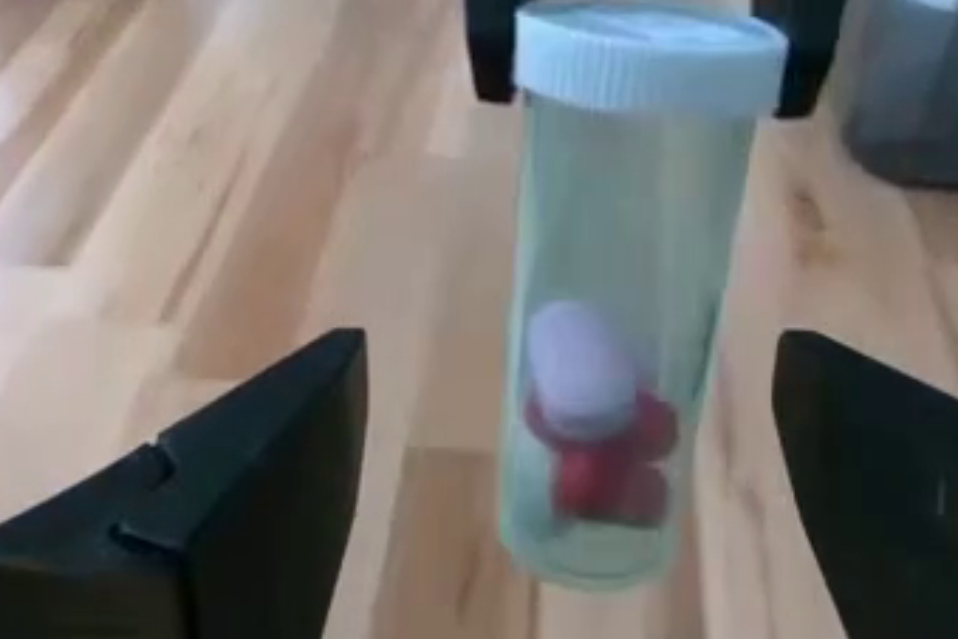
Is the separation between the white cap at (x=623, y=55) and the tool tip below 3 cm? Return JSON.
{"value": false}
